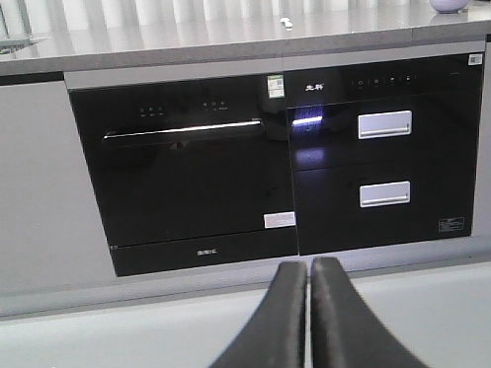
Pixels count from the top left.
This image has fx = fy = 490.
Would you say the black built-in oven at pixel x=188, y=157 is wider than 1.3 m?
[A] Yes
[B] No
B
